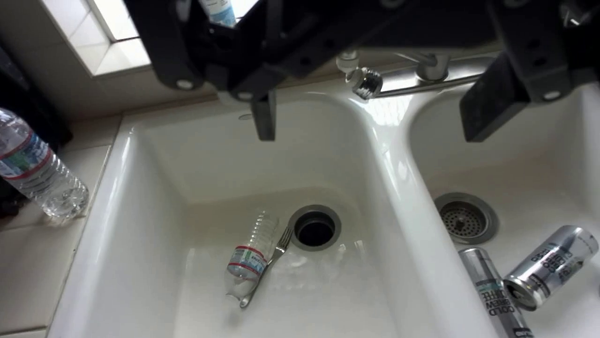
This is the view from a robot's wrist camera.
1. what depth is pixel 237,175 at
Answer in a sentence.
The depth is 563 mm.
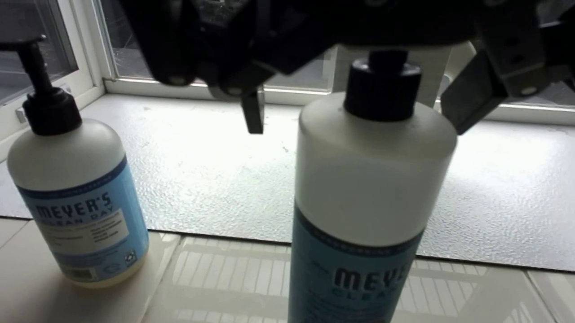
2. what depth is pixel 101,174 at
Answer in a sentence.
The depth is 261 mm.
